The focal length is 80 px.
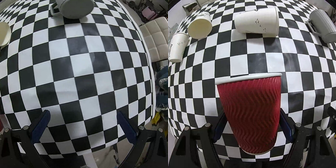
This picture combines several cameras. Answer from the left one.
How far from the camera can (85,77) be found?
155 millimetres

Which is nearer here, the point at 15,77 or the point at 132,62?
the point at 15,77

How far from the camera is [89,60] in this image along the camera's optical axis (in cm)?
15.7

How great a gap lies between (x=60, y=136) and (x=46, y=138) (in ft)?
0.12

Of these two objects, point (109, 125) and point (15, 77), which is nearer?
point (15, 77)

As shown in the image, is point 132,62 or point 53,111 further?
point 132,62

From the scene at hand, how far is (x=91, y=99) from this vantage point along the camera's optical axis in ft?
0.51

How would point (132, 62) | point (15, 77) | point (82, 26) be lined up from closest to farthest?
point (15, 77) → point (82, 26) → point (132, 62)

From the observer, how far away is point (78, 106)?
15.1 cm

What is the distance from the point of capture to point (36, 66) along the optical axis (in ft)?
0.45

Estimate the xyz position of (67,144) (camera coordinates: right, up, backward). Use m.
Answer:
(-0.040, -0.141, -0.144)

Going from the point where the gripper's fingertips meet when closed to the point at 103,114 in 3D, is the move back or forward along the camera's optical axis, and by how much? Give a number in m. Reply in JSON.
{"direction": "forward", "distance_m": 0.033}

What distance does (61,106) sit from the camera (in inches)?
5.72

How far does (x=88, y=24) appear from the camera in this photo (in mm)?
159

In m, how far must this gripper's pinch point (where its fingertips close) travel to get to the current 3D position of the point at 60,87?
0.06

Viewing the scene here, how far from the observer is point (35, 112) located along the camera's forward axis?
0.13m

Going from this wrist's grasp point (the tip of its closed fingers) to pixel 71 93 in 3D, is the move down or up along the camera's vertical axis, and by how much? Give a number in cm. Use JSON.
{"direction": "up", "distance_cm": 2.5}

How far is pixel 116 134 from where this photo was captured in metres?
0.17

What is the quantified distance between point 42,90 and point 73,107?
7.0 centimetres

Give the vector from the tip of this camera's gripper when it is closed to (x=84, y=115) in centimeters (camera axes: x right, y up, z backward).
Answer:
(0.1, -2.1, -2.6)

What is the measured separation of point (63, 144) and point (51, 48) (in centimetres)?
21.8

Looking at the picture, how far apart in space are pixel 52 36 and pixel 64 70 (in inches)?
3.41

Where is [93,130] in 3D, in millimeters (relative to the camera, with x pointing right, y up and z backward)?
(22, -104, -156)

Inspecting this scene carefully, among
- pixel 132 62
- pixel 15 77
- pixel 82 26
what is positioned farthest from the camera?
pixel 132 62

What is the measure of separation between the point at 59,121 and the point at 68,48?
0.15 meters

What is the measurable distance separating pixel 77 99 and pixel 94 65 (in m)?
0.07

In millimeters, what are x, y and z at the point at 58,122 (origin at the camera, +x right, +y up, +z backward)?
(-53, -78, -143)
